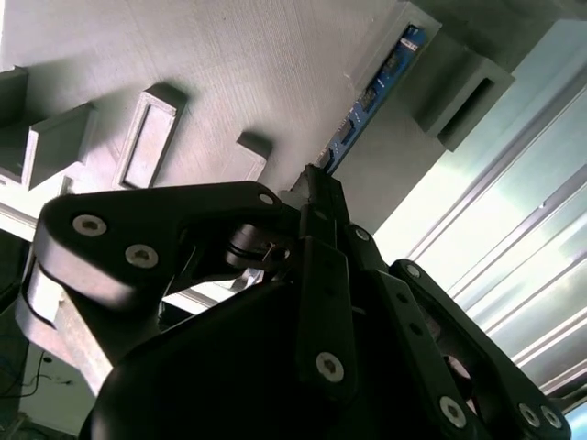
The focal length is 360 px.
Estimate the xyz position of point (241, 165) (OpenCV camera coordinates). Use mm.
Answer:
(-25, -25, 178)

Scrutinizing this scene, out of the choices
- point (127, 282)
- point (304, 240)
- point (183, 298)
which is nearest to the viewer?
point (127, 282)

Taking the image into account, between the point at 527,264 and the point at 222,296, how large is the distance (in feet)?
0.635

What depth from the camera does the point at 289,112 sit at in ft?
0.566

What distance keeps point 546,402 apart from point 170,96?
6.99 inches

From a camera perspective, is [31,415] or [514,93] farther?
[31,415]

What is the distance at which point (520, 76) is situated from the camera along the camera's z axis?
16.1 cm

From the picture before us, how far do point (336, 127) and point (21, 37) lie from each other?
152 mm

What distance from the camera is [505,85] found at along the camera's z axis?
0.448 feet

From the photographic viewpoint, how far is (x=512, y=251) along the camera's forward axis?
21.0 centimetres

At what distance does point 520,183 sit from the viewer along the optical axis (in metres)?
0.188

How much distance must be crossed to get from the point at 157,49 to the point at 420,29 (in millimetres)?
112

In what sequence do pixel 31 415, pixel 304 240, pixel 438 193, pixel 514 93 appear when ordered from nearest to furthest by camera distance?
1. pixel 304 240
2. pixel 514 93
3. pixel 438 193
4. pixel 31 415

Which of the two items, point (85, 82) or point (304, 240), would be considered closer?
point (304, 240)

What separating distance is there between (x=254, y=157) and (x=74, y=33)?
0.098 m

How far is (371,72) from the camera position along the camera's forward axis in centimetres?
14.1

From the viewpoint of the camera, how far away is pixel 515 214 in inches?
7.79

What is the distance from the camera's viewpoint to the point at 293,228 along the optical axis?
0.120m

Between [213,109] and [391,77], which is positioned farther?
[213,109]

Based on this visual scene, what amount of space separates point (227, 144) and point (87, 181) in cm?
8.7

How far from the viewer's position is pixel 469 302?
0.764ft

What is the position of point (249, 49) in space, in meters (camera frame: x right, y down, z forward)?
(-0.019, -0.074, 0.159)

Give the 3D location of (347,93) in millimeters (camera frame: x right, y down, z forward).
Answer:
(25, -56, 165)
